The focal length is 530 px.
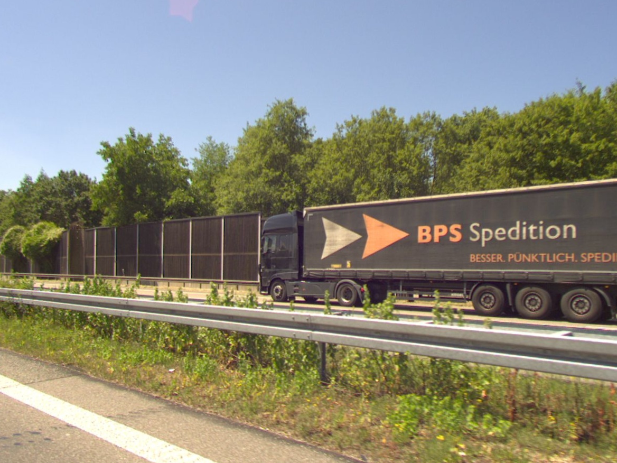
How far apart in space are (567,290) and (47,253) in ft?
183

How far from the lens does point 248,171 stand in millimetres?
39144

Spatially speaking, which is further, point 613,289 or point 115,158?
point 115,158

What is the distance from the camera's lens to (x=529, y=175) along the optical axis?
981 inches

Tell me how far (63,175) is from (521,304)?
60.3 meters

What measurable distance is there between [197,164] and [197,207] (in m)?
7.41

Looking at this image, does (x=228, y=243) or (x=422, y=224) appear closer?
(x=422, y=224)

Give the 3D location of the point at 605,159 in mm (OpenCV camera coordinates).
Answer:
(13069, -3056, 23757)

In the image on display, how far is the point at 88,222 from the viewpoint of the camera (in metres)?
62.9

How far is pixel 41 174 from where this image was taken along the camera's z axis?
7096cm

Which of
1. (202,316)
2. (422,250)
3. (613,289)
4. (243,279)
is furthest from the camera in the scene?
(243,279)

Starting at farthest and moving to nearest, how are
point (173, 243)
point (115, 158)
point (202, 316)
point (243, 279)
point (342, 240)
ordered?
point (115, 158), point (173, 243), point (243, 279), point (342, 240), point (202, 316)

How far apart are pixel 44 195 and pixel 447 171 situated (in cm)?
5098

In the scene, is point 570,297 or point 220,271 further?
point 220,271

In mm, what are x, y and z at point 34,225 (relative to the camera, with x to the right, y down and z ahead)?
(-33857, -711, 64218)

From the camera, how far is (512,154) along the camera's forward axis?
84.0ft

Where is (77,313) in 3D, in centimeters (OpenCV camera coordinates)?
(-455, 157, 1020)

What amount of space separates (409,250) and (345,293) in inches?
126

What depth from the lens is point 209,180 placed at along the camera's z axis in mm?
53201

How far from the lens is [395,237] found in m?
19.3

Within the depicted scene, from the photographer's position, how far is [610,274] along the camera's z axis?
48.2 feet

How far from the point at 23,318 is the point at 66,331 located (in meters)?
2.41

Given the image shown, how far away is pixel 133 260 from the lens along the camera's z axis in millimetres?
47158
